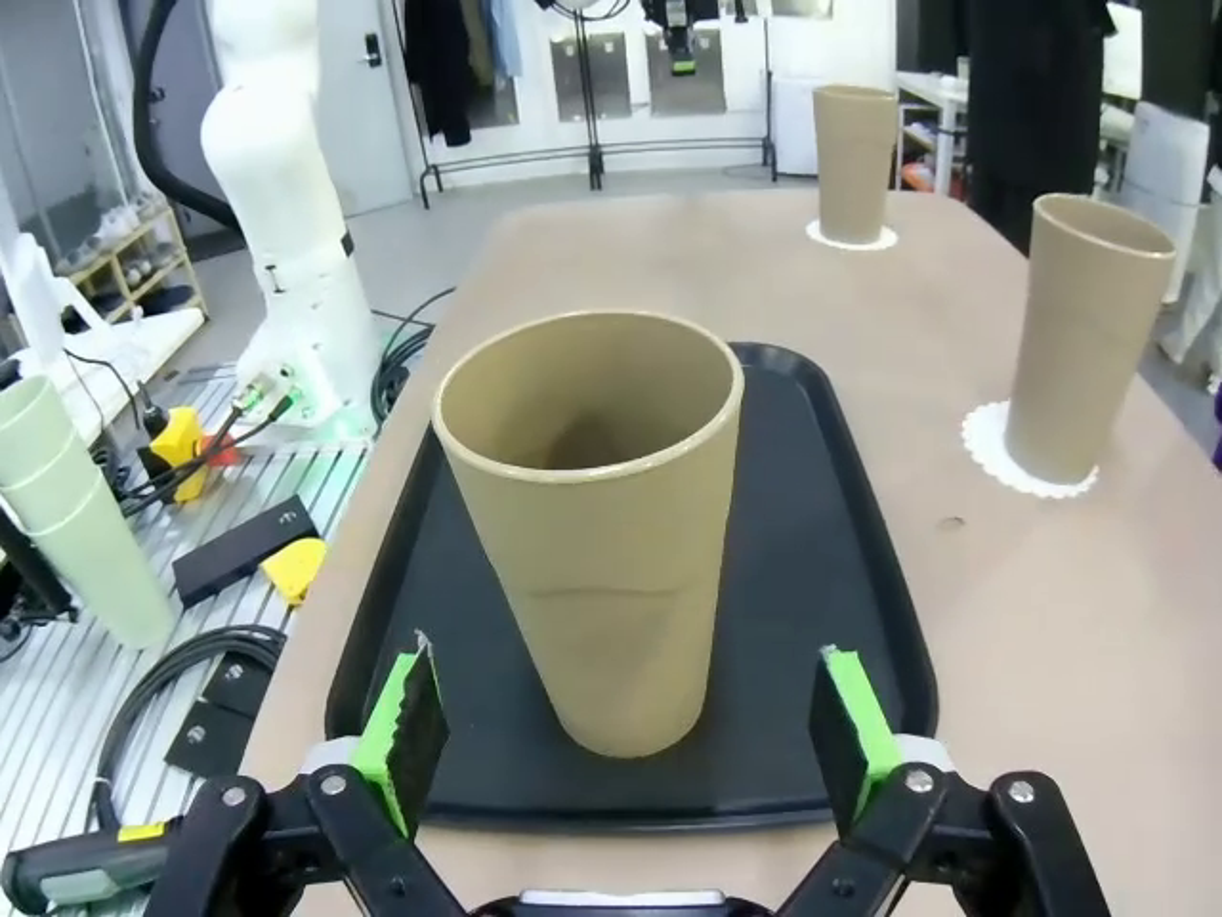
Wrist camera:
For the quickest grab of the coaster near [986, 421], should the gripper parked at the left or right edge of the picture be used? Right.
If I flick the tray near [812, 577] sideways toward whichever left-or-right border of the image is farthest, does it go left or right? Left.
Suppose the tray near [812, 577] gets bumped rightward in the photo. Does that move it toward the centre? No.
